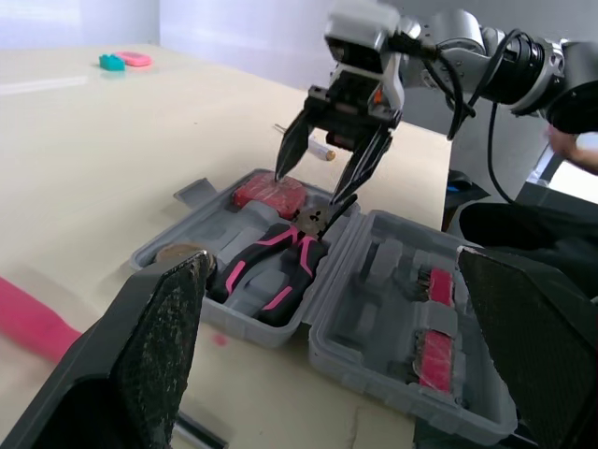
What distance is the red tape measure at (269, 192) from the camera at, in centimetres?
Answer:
35
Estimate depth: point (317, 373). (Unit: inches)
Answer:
8
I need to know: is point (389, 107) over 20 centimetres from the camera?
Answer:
yes
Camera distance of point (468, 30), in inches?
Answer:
12
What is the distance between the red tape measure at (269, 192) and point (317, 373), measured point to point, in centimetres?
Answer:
18
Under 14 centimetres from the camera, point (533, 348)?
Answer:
yes
